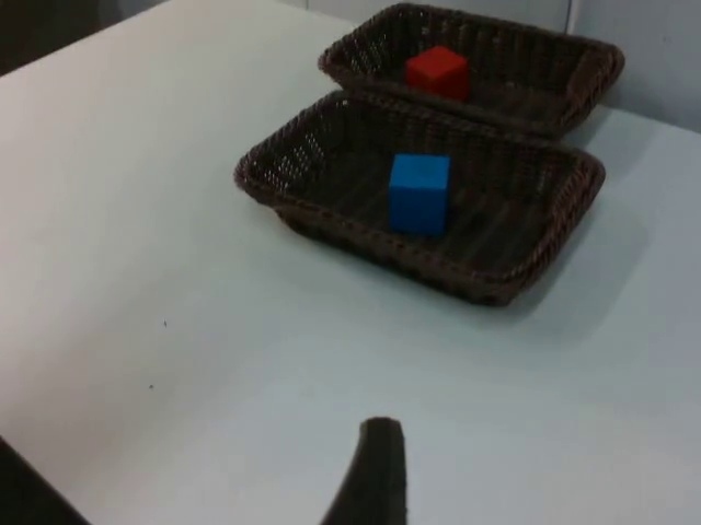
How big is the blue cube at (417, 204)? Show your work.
True size ≈ 6.9 cm
Edges: (416, 233), (420, 155)
Size in the image = sqrt((420 - 416)^2 + (233 - 155)^2) = 78 px
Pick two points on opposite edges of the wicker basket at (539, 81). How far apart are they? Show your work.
True size ≈ 28.9 cm
Edges: (342, 38), (601, 96)
Size in the image = sqrt((601 - 342)^2 + (96 - 38)^2) = 265 px
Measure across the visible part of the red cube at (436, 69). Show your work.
True size ≈ 6.8 cm
Edges: (407, 62), (468, 77)
Size in the image = sqrt((468 - 407)^2 + (77 - 62)^2) = 63 px
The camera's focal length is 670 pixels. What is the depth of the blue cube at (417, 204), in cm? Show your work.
Distance from the camera = focal length * true size / size in the image = 670 * 6.9 / 78 = 59.3 cm
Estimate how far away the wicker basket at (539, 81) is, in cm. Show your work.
Distance from the camera = focal length * true size / size in the image = 670 * 28.9 / 265 = 73.1 cm
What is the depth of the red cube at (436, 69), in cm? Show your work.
Distance from the camera = focal length * true size / size in the image = 670 * 6.8 / 63 = 72.3 cm
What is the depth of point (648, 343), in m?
0.51
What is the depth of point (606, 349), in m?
0.51
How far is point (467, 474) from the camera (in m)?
0.44
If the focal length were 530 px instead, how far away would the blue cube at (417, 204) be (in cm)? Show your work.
Distance from the camera = focal length * true size / size in the image = 530 * 6.9 / 78 = 46.9 cm
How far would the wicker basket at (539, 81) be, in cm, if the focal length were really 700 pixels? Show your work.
Distance from the camera = focal length * true size / size in the image = 700 * 28.9 / 265 = 76.3 cm
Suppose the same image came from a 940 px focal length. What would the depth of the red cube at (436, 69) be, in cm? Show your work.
Distance from the camera = focal length * true size / size in the image = 940 * 6.8 / 63 = 101.5 cm
